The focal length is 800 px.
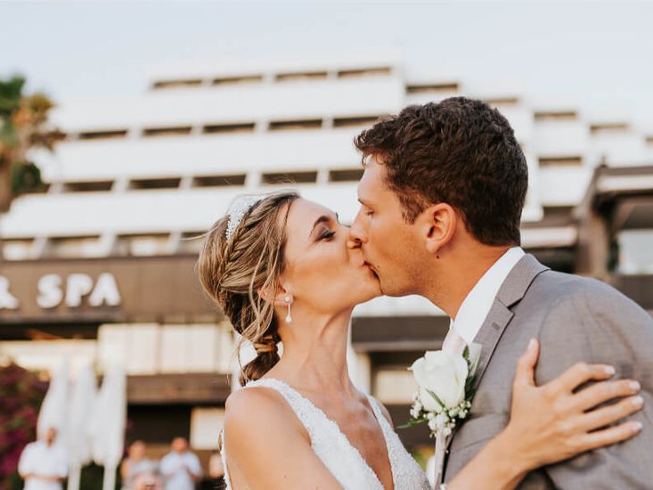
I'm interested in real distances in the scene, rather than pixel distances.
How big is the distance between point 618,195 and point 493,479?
21057mm

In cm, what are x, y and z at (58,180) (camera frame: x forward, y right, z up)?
(4633, -1525, 368)

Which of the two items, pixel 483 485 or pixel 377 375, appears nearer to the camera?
pixel 483 485

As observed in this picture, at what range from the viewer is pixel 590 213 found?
23.0 m

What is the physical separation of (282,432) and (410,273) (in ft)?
2.84

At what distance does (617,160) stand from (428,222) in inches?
2020

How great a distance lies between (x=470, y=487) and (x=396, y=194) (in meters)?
1.04

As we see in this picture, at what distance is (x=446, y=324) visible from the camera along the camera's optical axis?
23326mm

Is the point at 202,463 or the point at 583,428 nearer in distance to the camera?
the point at 583,428

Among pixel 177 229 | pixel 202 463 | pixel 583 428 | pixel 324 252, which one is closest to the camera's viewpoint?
pixel 583 428

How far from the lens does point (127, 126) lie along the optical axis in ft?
156

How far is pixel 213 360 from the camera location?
97.7 ft

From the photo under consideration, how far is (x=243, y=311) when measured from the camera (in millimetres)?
4276

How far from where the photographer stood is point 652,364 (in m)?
2.17

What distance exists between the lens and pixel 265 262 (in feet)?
13.4

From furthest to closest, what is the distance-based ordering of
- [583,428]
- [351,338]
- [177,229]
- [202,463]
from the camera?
[177,229]
[202,463]
[351,338]
[583,428]

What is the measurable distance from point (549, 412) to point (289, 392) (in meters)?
1.71

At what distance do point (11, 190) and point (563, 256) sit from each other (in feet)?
58.4

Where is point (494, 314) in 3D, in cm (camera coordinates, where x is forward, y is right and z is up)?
(255, 54, -22)

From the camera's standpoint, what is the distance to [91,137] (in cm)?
4848

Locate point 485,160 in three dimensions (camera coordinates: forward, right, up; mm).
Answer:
(2621, 524, 276)

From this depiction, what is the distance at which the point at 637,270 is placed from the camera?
21599 millimetres

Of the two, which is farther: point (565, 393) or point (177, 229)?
point (177, 229)
